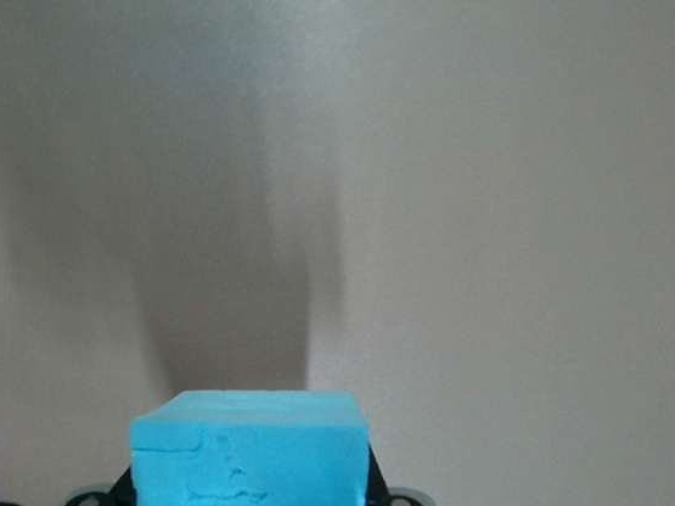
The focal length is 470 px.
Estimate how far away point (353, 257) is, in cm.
22.2
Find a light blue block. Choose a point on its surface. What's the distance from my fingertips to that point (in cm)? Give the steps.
Where the fingertips would meet: pixel (260, 475), depth ≈ 16.4 cm
Light blue block: pixel (249, 479), depth ≈ 11.6 cm
Ahead = object depth - fingertip depth = 11.6 - 16.4 = -4.8 cm
Right of the fingertips ≈ 0.1 cm
Down from the fingertips ≈ -1.7 cm
Straight-line distance = sqrt(ahead^2 + right^2 + down^2) = sqrt((-4.8)^2 + 0.1^2 + (-1.7)^2) = 5.1 cm
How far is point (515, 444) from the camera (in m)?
0.24
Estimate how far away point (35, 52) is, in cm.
20.0
